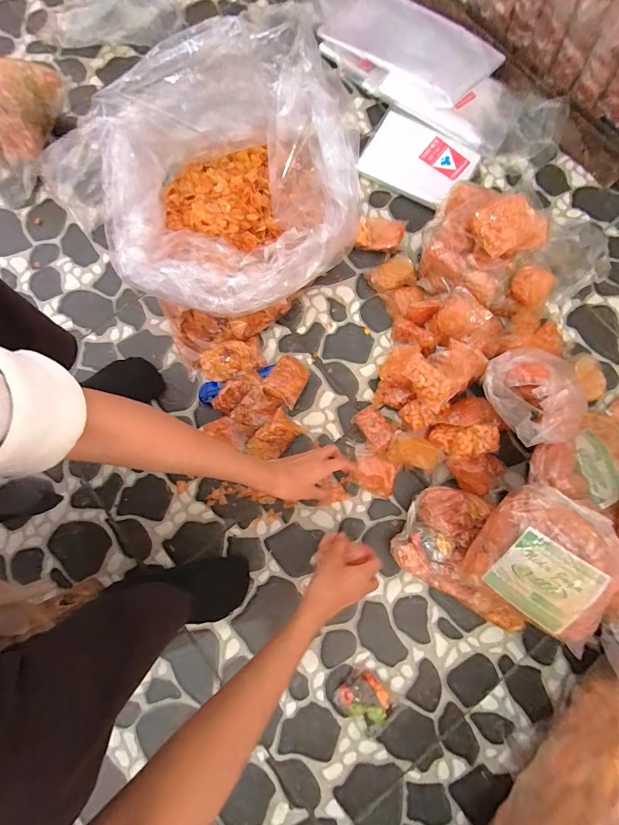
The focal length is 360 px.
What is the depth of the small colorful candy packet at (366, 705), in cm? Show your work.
Opposite edges: (340, 683), (389, 716)
Physical size ≈ 8.2 cm
Size in the image = √((389 − 340)² + (716 − 683)²) = 59 px
Distance = focal length × physical size ÷ size in the image = 360 × 8.2 ÷ 59 = 50.0 cm
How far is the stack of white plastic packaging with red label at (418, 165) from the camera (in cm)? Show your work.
Opposite edges: (376, 130), (470, 179)
Physical size ≈ 18.8 cm
Size in the image = √((470 − 376)² + (179 − 130)²) = 106 px
Distance = focal length × physical size ÷ size in the image = 360 × 18.8 ÷ 106 = 63.8 cm
